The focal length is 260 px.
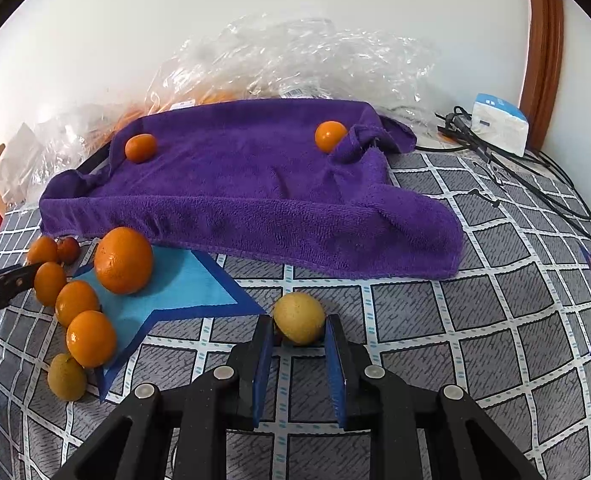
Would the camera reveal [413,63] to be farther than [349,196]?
Yes

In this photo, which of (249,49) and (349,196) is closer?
(349,196)

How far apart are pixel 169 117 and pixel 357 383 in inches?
14.80

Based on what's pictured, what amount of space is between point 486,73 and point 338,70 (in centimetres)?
30.7

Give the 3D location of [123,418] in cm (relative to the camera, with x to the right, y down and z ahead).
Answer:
(-4.6, 4.6, 4.6)

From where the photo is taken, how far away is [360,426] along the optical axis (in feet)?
0.19

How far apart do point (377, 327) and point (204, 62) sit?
0.43m

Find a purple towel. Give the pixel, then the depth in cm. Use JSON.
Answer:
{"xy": [251, 188], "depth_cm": 20.0}

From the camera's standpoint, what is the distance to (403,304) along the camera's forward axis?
0.417ft

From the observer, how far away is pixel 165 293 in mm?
143

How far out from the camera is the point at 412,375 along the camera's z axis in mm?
99

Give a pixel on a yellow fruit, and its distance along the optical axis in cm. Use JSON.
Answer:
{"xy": [299, 318], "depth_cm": 10.7}

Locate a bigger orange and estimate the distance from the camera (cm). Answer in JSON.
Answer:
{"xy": [124, 260], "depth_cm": 12.7}

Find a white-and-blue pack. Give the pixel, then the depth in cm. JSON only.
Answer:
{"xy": [499, 125], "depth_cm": 25.1}

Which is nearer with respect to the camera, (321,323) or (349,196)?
(321,323)

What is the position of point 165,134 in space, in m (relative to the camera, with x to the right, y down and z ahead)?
(-0.179, -0.149, 0.309)

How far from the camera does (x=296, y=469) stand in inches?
2.93

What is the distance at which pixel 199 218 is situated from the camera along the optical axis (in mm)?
146

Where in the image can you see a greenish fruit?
[67,377]

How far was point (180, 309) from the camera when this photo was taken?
5.31 inches

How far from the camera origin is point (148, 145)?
25.9 centimetres

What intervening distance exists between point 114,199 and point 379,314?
7.45 inches
